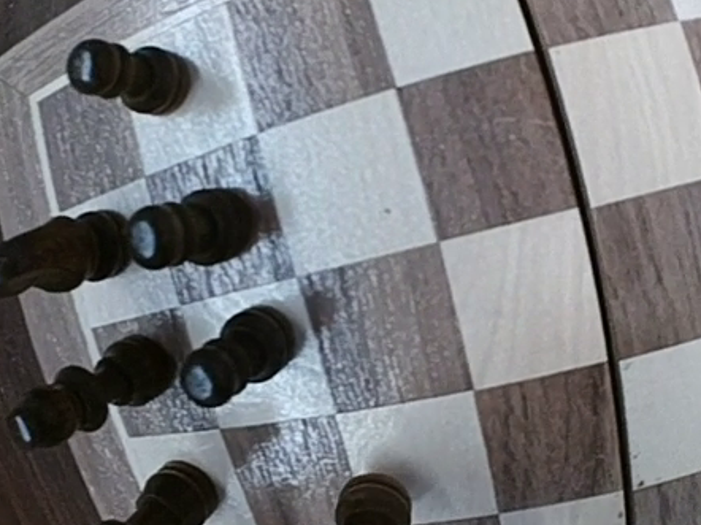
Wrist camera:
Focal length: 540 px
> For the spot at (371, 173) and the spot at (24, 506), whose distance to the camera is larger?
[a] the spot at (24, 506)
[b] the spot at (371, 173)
[a]
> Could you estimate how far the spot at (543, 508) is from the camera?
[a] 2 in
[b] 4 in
[b]
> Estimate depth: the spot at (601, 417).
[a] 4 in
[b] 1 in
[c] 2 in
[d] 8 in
[a]
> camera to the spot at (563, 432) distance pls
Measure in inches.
4 in
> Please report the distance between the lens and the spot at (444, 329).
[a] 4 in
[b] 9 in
[a]
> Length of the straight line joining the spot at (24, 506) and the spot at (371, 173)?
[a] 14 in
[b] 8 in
[b]
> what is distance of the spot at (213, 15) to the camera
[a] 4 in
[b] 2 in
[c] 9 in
[a]
